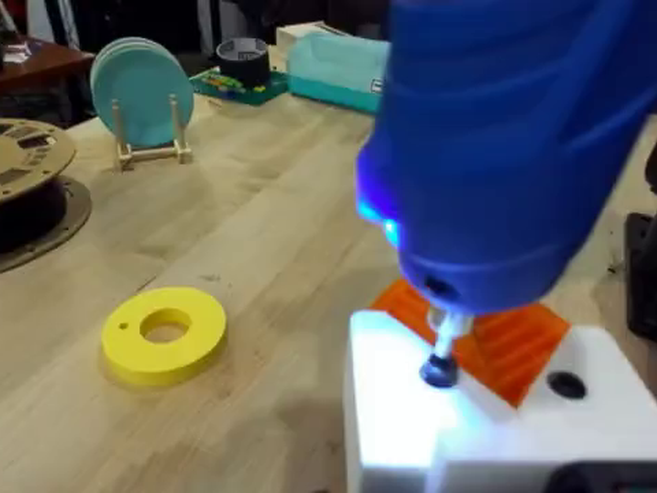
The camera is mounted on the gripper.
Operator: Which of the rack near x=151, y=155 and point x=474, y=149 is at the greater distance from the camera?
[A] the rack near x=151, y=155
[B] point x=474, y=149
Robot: A
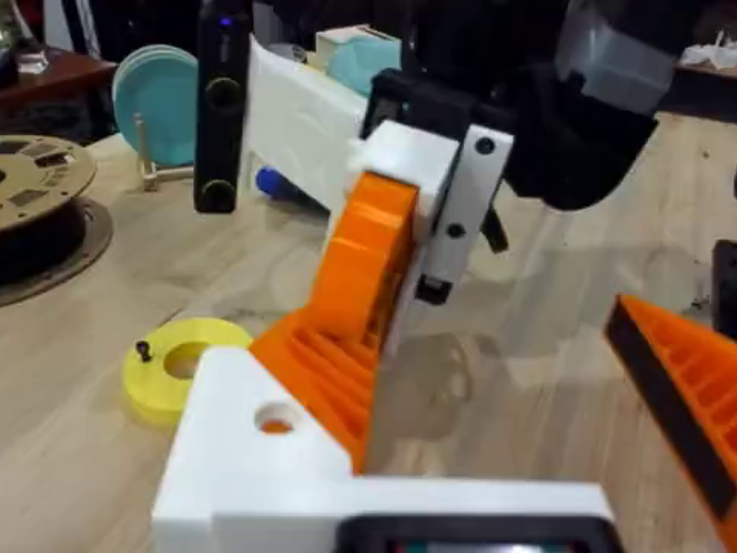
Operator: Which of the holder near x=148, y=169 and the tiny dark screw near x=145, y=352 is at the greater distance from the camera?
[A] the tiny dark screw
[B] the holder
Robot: B
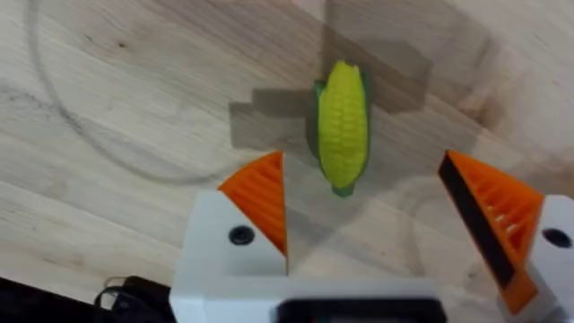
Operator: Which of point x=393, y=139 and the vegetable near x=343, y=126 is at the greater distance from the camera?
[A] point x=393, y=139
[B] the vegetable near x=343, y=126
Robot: A
